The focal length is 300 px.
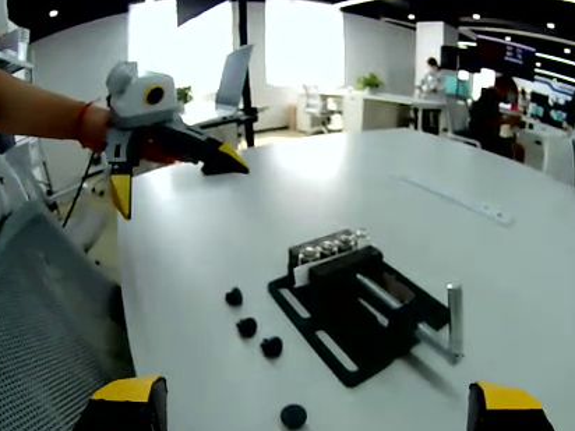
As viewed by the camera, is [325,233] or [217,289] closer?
[217,289]

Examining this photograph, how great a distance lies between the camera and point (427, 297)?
0.909 feet

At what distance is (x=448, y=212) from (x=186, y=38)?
4.37 meters

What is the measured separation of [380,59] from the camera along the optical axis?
17.328 ft

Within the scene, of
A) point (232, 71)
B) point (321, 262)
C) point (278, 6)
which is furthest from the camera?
point (278, 6)

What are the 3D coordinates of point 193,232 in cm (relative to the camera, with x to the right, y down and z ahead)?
(-14.6, 2.4, 44.5)

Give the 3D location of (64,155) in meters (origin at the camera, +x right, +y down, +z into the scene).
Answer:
(-3.056, -0.907, 3.181)

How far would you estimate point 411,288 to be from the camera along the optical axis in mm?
295

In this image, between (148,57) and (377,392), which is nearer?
(377,392)

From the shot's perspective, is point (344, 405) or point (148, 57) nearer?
point (344, 405)

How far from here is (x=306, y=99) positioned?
4717 millimetres

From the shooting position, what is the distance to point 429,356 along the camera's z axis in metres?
0.22

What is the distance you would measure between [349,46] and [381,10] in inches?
51.54

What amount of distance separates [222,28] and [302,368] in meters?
4.68

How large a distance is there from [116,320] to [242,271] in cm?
17.0

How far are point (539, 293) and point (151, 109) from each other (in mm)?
508

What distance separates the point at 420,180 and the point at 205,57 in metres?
4.15

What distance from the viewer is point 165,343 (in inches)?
9.81

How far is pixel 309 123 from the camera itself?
4.79 meters

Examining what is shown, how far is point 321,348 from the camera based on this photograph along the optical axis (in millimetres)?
234

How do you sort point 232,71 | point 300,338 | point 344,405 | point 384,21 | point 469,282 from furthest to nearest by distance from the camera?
point 384,21 → point 232,71 → point 469,282 → point 300,338 → point 344,405

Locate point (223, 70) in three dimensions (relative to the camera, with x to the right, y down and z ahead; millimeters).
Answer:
(-267, -601, 1103)

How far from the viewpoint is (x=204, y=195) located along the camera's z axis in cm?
58.2
